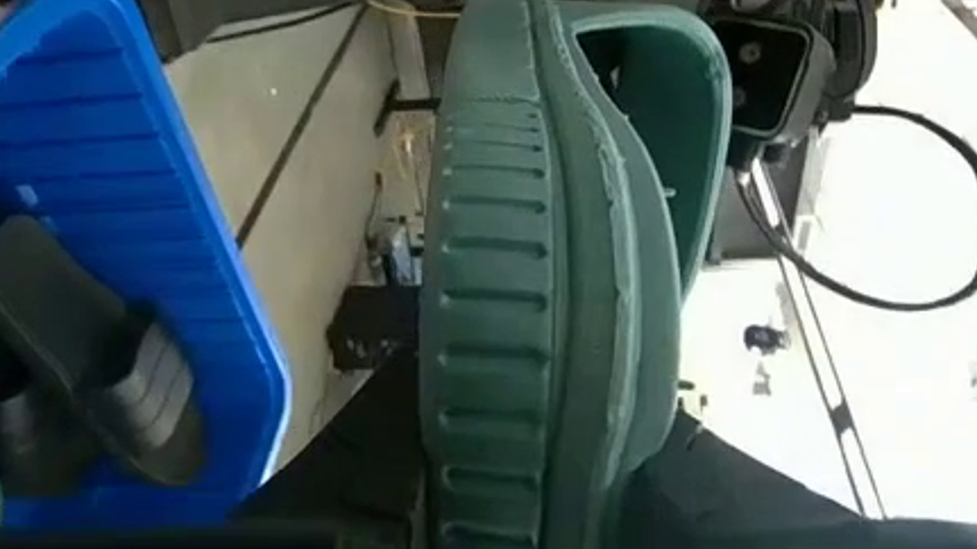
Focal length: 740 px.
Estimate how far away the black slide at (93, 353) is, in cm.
60.6
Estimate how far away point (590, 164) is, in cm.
7.8
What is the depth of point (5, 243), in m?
0.528
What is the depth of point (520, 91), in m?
0.088
